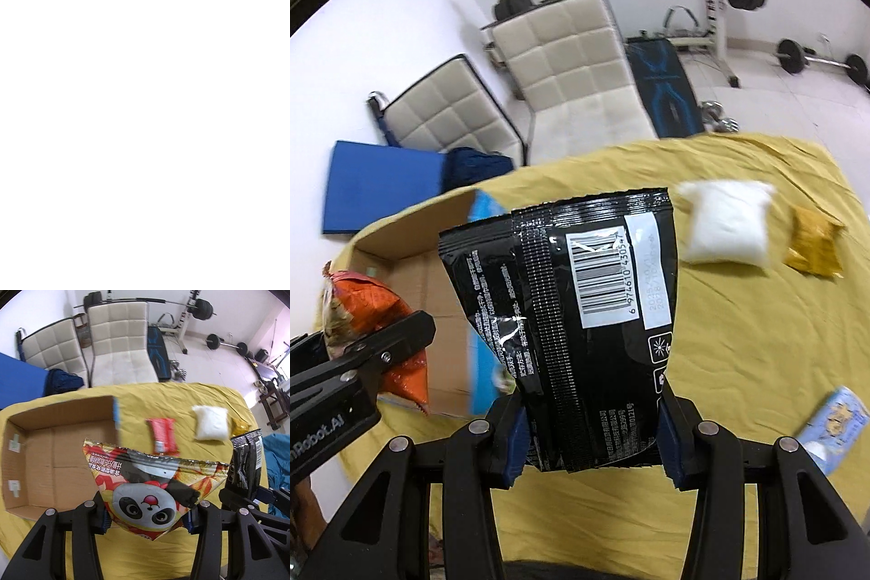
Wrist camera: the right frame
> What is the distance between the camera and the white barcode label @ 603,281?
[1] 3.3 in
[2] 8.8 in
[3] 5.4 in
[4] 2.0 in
[1] 3.3 in
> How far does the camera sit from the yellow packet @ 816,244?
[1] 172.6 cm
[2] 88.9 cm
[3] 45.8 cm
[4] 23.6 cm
[4] 23.6 cm
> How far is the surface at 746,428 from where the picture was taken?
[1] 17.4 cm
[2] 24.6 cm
[2] 24.6 cm
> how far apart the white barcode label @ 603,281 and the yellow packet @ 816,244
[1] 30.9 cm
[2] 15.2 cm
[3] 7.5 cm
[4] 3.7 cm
[1] 30.9 cm
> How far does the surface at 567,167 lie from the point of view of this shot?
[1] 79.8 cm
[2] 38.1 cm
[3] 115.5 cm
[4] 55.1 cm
[2] 38.1 cm
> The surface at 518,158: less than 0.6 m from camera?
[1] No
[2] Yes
[1] No
